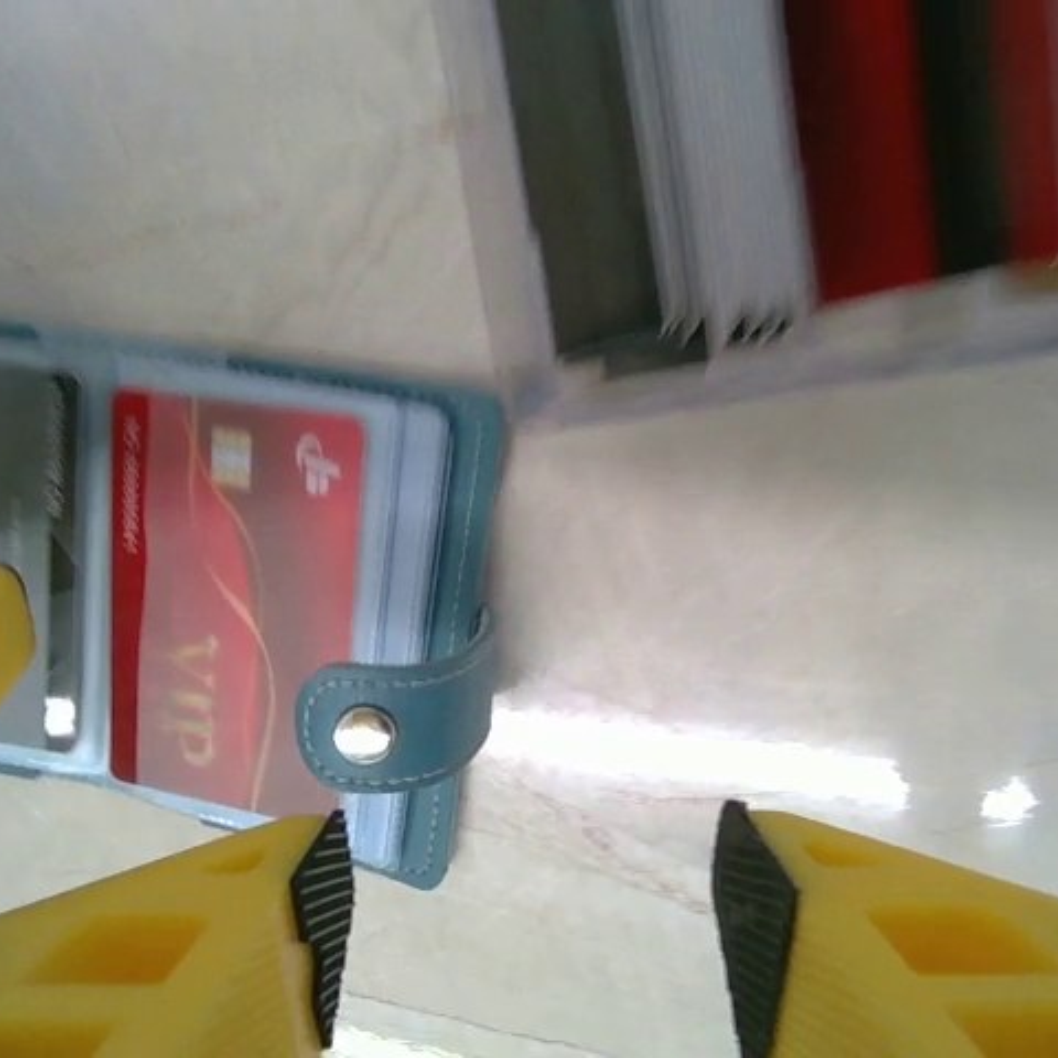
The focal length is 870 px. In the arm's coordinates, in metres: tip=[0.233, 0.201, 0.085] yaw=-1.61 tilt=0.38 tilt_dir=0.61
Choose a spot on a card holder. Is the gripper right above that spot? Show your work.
Card holder: pixel (428, 699)
Spot straight below the gripper: (622, 652)
Gap right in the image ≈ -0.028 m
Gap up in the image ≈ 0.000 m
Image right, in the arm's axes = (cos(yaw), sin(yaw)) = (cos(-1.61), sin(-1.61)) = (-0.039, -0.999)
Image up, in the arm's axes = (-sin(yaw), cos(yaw)) = (0.999, -0.039)
Move = gap right × image right + gap up × image up = -0.028 × (-0.039, -0.999) + 0.000 × (0.999, -0.039) = (0.001, 0.028) m
New position = tip + move = (0.233, 0.201) + (0.001, 0.028) = (0.234, 0.229) m
Length of the move = √(0.001² + 0.028²) = 0.028 m
Lined up (within 0.02 m)? 0.028 ≥ 0.02, so no
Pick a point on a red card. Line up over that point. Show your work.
Red card: pixel (236, 497)
Spot straight below the gripper: (622, 652)
Gap right in the image ≈ -0.074 m
Gap up in the image ≈ 0.030 m
Image right, in the arm's axes = (cos(yaw), sin(yaw)) = (cos(-1.61), sin(-1.61)) = (-0.039, -0.999)
Image up, in the arm's axes = (-sin(yaw), cos(yaw)) = (0.999, -0.039)
Move = gap right × image right + gap up × image up = -0.074 × (-0.039, -0.999) + 0.030 × (0.999, -0.039) = (0.033, 0.073) m
New position = tip + move = (0.233, 0.201) + (0.033, 0.073) = (0.266, 0.274) m
Length of the move = √(0.033² + 0.073²) = 0.080 m
Lined up before moving (within 0.02 m)? 0.080 ≥ 0.02, so no
